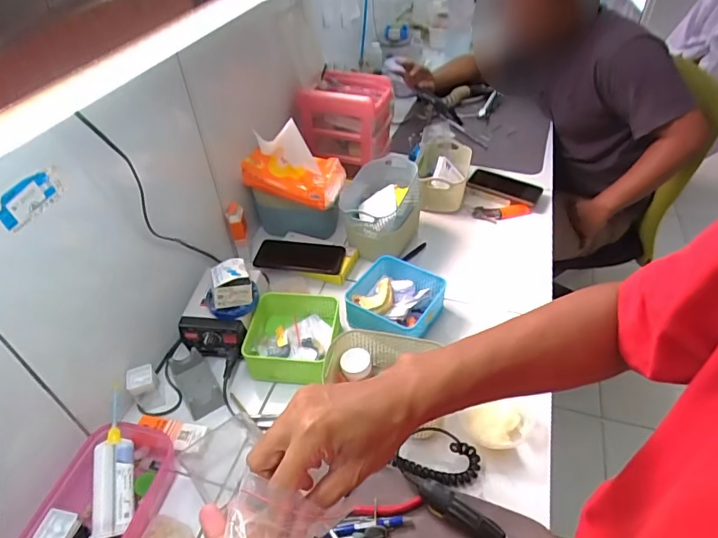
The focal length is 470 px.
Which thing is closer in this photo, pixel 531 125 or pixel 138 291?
pixel 138 291

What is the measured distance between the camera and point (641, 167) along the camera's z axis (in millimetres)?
1081

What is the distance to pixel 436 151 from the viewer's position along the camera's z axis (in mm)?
1060

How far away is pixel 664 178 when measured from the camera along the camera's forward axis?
107.9 cm

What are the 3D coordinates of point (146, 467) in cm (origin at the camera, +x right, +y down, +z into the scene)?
(-27.4, 25.7, 60.1)

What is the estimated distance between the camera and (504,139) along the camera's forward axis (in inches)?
47.31

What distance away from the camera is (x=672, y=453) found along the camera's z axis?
32.4cm

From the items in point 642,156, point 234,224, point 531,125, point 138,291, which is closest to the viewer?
point 138,291

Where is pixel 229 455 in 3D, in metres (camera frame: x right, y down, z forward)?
(-0.171, 0.247, 0.616)

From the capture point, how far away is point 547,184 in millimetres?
1062

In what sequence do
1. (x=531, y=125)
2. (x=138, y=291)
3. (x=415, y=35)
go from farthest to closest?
(x=415, y=35), (x=531, y=125), (x=138, y=291)

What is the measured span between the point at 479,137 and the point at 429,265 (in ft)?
1.569

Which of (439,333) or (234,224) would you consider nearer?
(439,333)

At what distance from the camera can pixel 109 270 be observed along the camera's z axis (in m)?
0.719

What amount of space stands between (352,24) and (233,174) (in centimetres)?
71.4

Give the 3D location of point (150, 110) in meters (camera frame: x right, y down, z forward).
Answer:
(-0.321, -0.245, 0.717)

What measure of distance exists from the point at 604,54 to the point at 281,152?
79.3 centimetres

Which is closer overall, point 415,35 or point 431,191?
point 431,191

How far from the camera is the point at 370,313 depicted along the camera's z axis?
0.716 m

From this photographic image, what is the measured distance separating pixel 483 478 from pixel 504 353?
286 millimetres

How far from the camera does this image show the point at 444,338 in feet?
2.448

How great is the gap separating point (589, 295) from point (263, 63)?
74.7 cm

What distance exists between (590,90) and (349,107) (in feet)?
2.026
